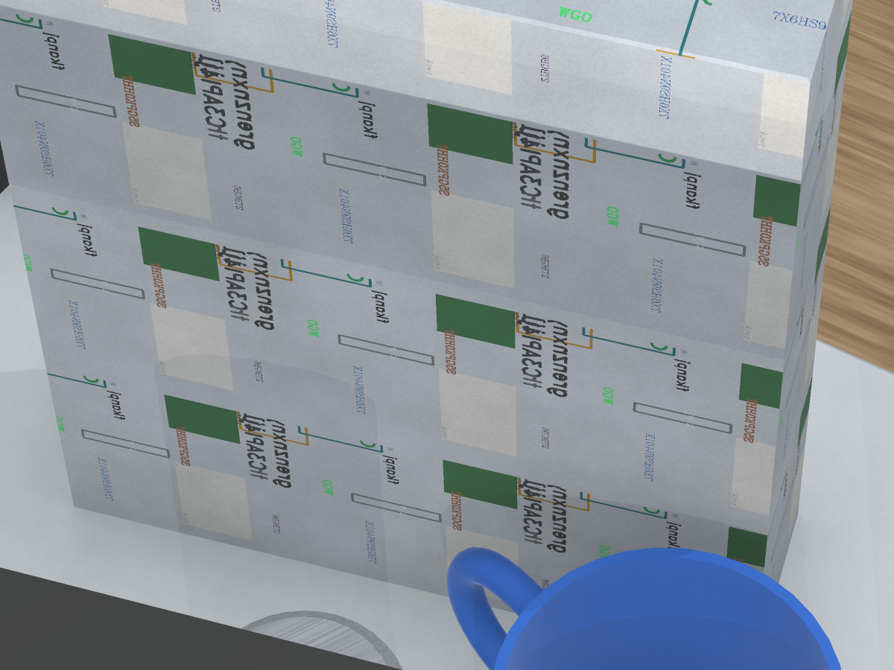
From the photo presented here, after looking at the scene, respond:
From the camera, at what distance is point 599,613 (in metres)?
1.013

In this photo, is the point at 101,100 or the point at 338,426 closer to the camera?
the point at 101,100

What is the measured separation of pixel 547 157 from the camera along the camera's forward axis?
893 millimetres

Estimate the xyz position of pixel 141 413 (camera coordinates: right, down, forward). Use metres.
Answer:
(-0.085, 0.022, 1.046)

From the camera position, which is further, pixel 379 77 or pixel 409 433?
pixel 409 433

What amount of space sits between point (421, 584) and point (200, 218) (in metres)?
0.169

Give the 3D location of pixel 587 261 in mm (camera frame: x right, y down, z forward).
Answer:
(34, -18, 924)

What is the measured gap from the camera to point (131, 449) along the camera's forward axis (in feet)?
3.491

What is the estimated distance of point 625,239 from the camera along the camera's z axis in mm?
911

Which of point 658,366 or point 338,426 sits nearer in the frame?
point 658,366

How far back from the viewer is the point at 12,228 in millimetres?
1159

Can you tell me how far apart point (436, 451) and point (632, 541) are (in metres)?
0.060

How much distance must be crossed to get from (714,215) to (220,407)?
7.57 inches

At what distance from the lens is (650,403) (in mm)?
968

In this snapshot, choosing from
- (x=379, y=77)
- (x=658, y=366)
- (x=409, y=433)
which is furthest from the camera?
(x=409, y=433)

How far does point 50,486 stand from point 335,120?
241 mm

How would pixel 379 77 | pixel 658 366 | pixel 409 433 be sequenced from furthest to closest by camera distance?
pixel 409 433 > pixel 658 366 > pixel 379 77

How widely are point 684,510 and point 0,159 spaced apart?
26.5 centimetres

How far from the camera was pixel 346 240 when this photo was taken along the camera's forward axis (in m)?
0.946

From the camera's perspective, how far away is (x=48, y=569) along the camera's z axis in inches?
42.96

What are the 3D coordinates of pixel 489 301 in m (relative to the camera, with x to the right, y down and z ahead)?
(0.011, -0.009, 0.950)

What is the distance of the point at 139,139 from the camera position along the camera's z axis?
3.068ft

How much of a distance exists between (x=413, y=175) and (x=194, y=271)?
8.8 cm
